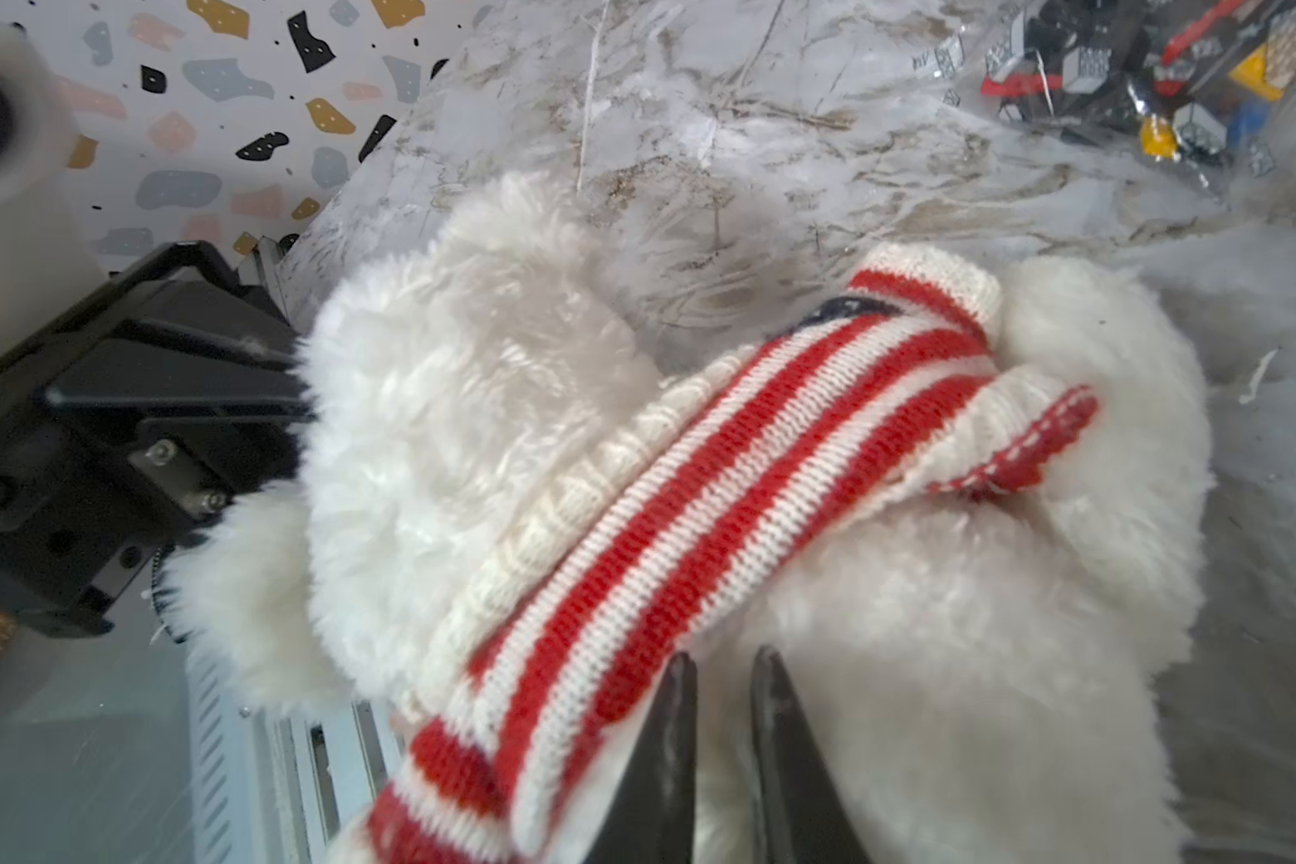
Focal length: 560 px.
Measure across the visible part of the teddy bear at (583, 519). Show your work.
True size: about 23.3 cm
Edges: (222, 519), (1199, 519)
Apparent size = 1199 - 222 = 977 px
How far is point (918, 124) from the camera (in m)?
0.250
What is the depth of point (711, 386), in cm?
12.4
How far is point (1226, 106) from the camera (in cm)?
17.3
